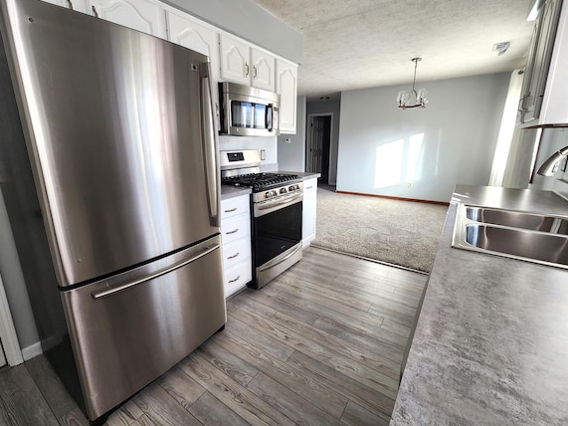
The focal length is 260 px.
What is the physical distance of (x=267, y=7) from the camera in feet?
7.52

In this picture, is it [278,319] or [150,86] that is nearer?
[150,86]

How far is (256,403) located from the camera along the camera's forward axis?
4.44 feet

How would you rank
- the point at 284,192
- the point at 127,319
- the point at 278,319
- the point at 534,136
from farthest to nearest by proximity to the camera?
the point at 534,136 > the point at 284,192 > the point at 278,319 > the point at 127,319

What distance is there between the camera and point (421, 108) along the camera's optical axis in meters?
5.23

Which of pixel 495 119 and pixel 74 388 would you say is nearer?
pixel 74 388

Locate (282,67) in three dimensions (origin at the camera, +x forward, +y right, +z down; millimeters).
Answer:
(2700, -26, -1572)

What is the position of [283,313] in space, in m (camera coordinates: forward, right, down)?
(2.03, -0.01, 0.78)

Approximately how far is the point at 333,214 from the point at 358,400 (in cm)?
348

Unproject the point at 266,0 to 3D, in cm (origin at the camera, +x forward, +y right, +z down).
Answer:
(218, -16, -187)

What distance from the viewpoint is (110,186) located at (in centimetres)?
106

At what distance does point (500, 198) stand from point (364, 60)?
8.90ft

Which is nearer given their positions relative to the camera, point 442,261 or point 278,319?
point 442,261

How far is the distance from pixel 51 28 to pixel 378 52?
11.7 ft

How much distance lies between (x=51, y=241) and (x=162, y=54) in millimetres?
923

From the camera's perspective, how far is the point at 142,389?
139cm

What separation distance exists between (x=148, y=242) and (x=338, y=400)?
4.15 feet

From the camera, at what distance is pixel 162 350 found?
4.54 feet

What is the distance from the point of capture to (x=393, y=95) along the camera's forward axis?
542cm

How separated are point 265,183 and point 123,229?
1.25m

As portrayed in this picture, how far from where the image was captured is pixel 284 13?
2380mm

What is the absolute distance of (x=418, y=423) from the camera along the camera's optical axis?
0.42m

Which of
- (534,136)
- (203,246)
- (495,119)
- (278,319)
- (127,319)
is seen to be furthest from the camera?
(495,119)
